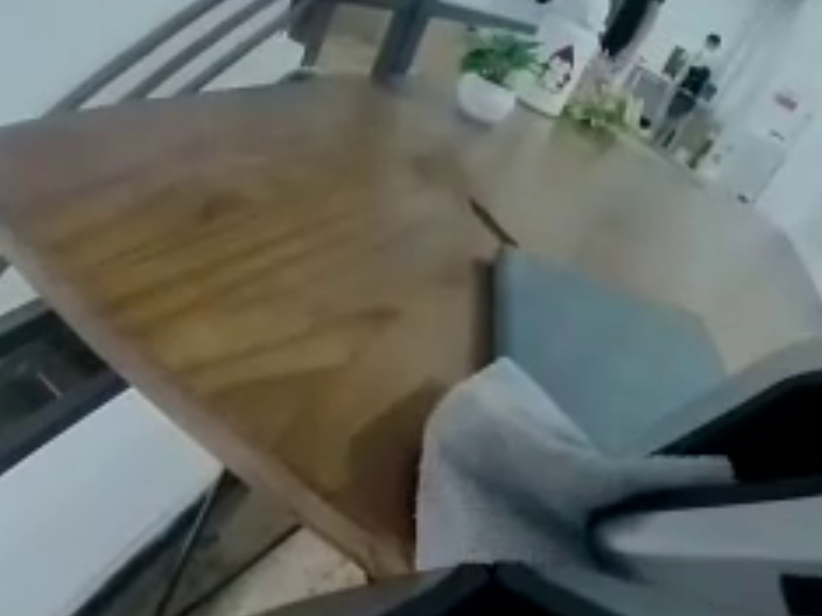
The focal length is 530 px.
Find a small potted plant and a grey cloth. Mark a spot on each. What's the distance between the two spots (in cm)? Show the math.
Small potted plant: at (501, 57), depth ≈ 49.5 cm
Grey cloth: at (515, 481), depth ≈ 14.9 cm
Offset across the image ≈ 30.3 cm
Depth offset = 49.5 − 14.9 = 34.6 cm
Total distance = √(offset across the image² + depth offset²) = √(30.3² + 34.6²) = 46.0 cm
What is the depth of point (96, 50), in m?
1.651
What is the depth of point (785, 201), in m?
2.572
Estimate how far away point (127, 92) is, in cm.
187.1
